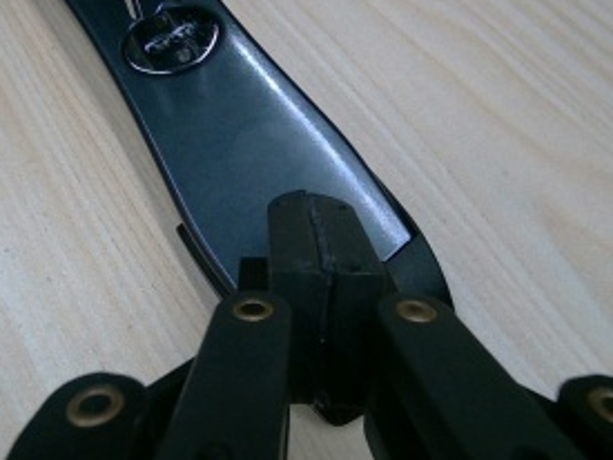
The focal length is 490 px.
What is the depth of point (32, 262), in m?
0.129
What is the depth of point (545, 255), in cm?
12.8
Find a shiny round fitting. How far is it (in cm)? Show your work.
Location: (172, 41)
Edge pixels: (125, 58), (216, 22)
Size in the image = √((216 - 125)² + (58 - 22)²) = 98 px
True size ≈ 2.8 cm
Depth = focal length · true size / size in the image = 490 · 2.8 / 98 = 14.0 cm
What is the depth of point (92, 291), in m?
0.126
